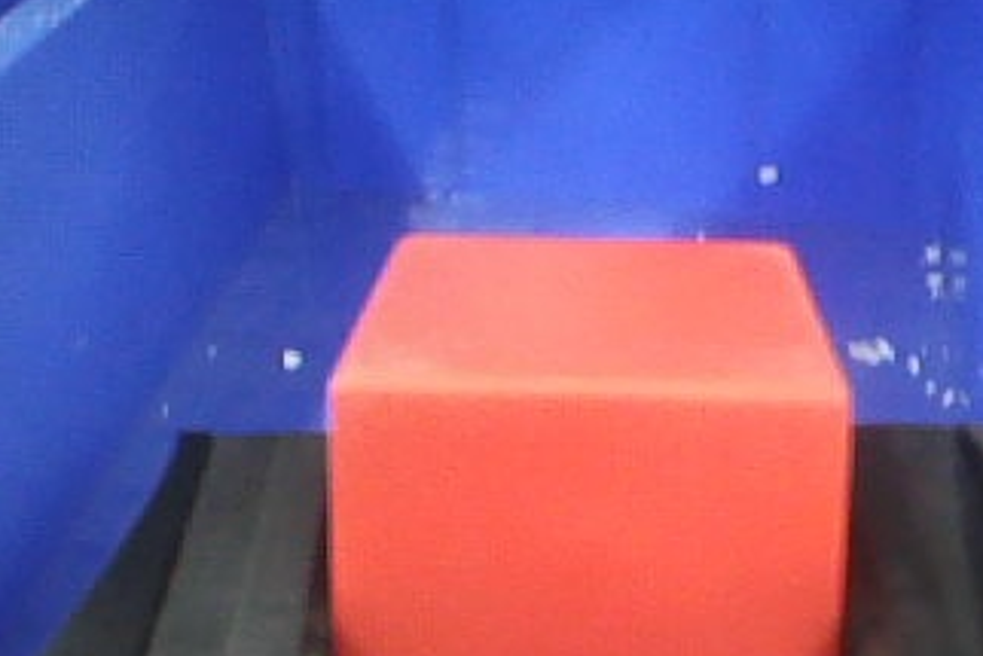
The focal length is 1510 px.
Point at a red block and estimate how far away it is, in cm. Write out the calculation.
Location: (590, 523)
Edges: (331, 539), (847, 549)
Span in the image = sqrt((847 - 331)^2 + (549 - 539)^2) = 516 px
Actual span: about 3.5 cm
Depth = focal length * actual span / span in the image = 1510 * 3.5 / 516 = 10.2 cm
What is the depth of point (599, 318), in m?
0.108
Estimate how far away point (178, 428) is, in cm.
56.6
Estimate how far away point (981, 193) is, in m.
0.583
